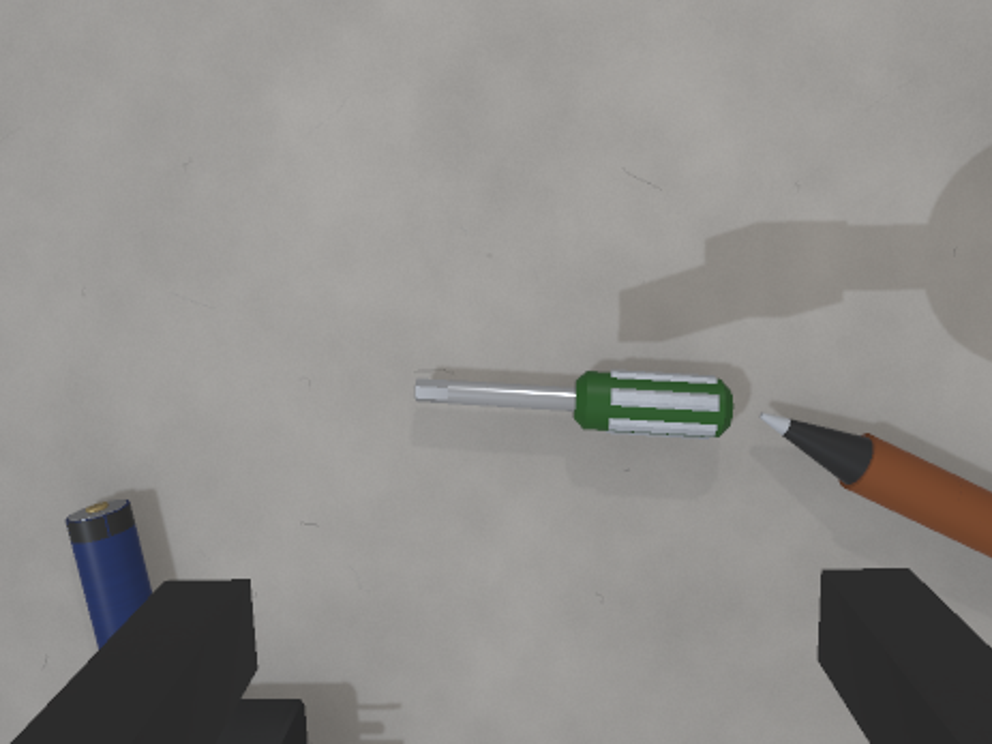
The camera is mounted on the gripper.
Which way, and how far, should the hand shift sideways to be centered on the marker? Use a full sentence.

To line the gripper up with the marker, it needs to move 4.6in to the right.

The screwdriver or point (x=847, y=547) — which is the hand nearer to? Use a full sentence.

Of the screwdriver and point (x=847, y=547), the fingers are closer to the screwdriver.

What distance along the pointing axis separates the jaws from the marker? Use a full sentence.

The marker lies ahead of the gripper tips, along the gripper axis, by 4.4in.

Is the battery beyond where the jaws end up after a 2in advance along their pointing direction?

Yes

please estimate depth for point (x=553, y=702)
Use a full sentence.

The distance from the camera to point (x=553, y=702) is 10.2in.

